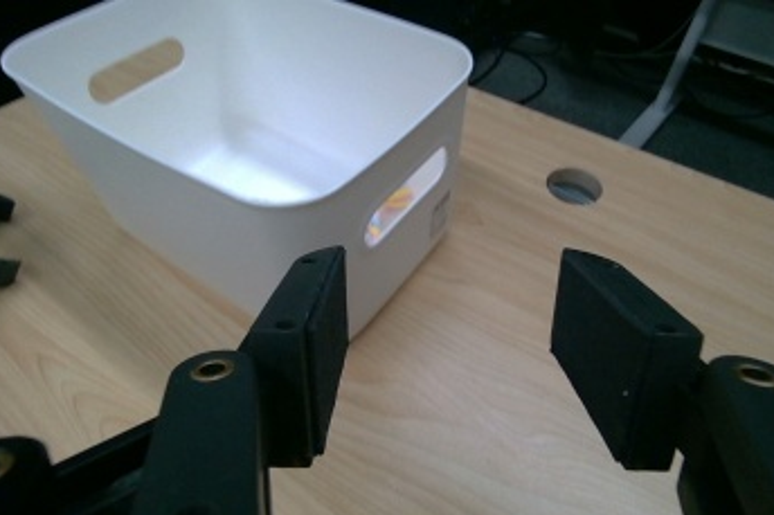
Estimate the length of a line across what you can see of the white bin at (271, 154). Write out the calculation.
True size ≈ 25.3 cm
Edges: (38, 106), (451, 189)
Apparent size = √((451 - 38)² + (189 - 106)²) = 421 px
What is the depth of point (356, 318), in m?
0.314
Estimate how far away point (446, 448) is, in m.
0.295
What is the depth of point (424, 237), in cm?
34.5
